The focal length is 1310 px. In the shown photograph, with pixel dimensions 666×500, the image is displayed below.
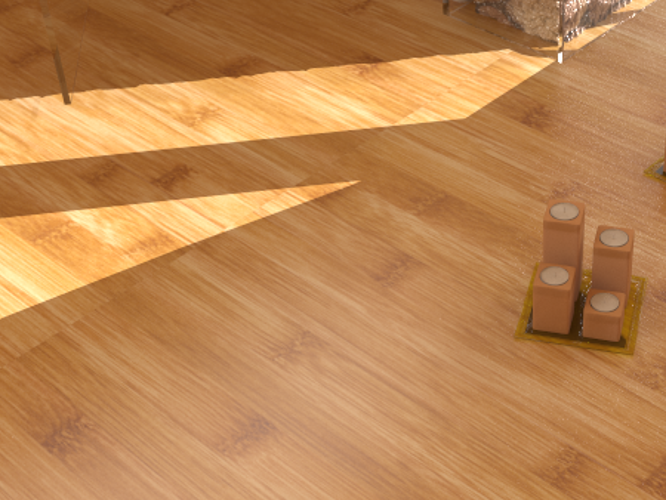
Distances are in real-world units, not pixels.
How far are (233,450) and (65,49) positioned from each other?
0.81 metres

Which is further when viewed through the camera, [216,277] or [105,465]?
[216,277]

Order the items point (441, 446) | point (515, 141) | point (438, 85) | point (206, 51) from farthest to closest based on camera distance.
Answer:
point (206, 51) → point (438, 85) → point (515, 141) → point (441, 446)

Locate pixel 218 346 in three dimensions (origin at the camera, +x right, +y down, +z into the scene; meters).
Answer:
(-0.14, 0.12, 1.59)

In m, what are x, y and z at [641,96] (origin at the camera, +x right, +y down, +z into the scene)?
(0.46, -0.23, 1.93)

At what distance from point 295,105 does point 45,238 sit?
438 millimetres

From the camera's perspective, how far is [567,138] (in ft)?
6.12

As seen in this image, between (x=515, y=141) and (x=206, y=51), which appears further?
(x=206, y=51)

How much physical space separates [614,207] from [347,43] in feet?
1.95

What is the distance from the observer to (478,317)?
1.59 m

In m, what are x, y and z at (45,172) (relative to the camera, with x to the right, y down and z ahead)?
(-0.41, -0.11, 1.90)

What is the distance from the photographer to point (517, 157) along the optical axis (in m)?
1.84

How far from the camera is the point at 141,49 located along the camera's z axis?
2.16m

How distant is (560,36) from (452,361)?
0.69 metres

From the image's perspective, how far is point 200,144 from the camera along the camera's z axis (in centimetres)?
193

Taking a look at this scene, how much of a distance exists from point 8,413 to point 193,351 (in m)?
0.22

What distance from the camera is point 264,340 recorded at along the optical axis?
5.21 ft

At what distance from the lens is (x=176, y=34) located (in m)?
2.19

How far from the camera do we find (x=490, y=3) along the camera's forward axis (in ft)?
6.81

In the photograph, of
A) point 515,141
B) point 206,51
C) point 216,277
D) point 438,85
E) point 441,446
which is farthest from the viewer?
point 206,51

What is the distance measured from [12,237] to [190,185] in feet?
0.82

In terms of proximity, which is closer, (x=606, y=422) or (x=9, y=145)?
(x=606, y=422)

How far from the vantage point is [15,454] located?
1.48 meters
